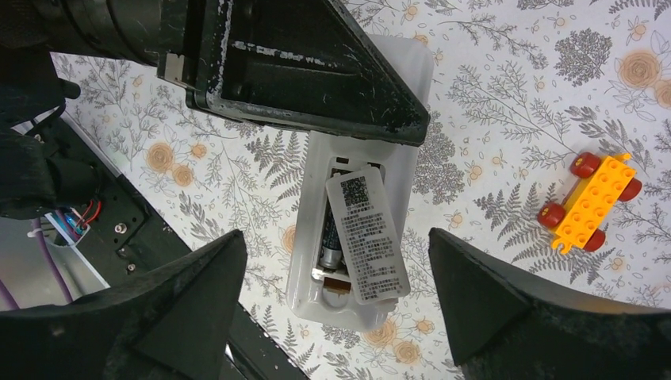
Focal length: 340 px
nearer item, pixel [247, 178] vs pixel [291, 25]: Pixel [291, 25]
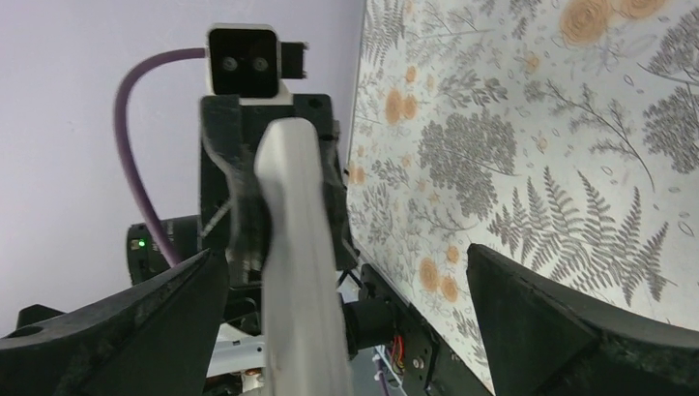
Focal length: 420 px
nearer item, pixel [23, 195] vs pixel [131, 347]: Pixel [131, 347]
